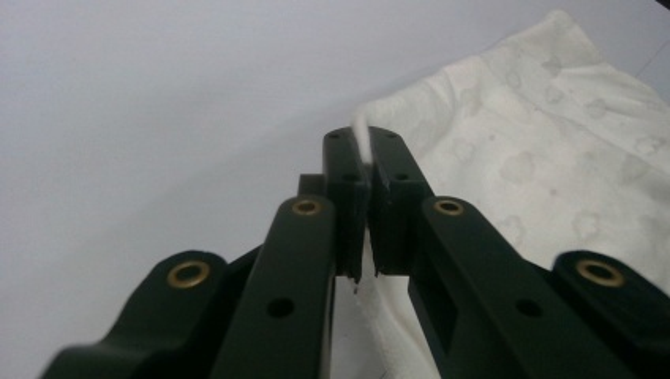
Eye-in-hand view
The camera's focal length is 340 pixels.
### how far away is the point at (130,48) from the camera in this shot
A: 1.271 m
B: 0.348 m
C: 0.665 m
D: 0.182 m
D

### how far away is the point at (18,245) from the camera in this shot
A: 0.028 m
B: 0.130 m
C: 0.061 m
B

### how far away is the point at (131,135) from the camera in this shot
A: 0.307 m
B: 0.160 m
C: 0.084 m
D: 0.044 m
B

### how far away is the point at (346,221) from the camera in this shot
A: 0.135 m
B: 0.091 m
B

